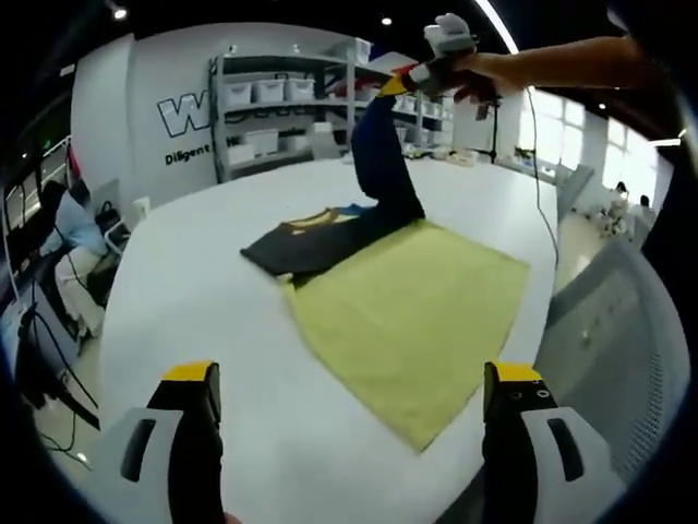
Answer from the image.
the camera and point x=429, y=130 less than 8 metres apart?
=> yes
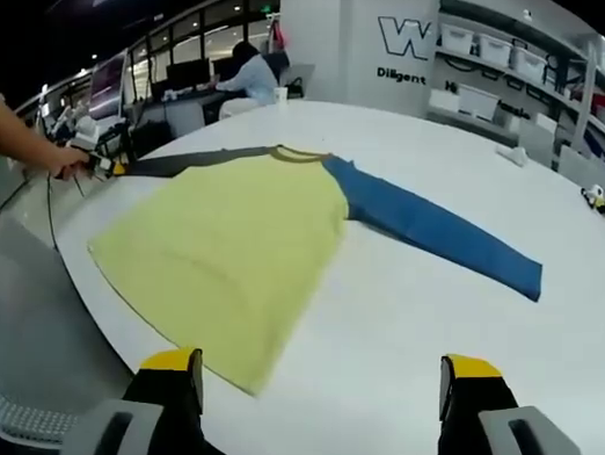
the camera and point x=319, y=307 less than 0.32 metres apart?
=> yes
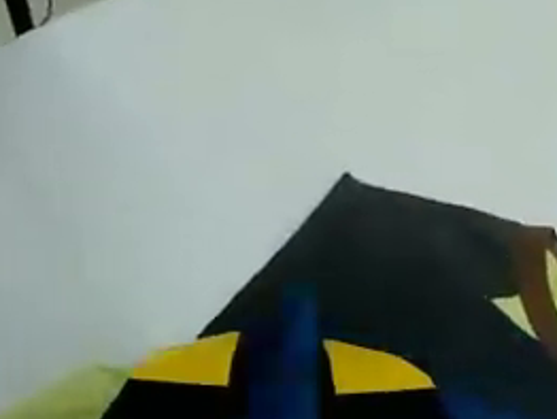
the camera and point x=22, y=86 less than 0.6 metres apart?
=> yes
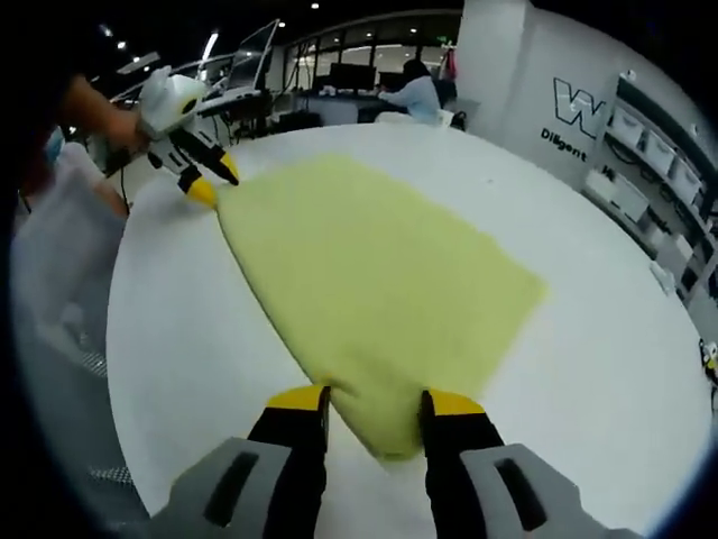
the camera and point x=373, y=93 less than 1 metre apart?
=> no
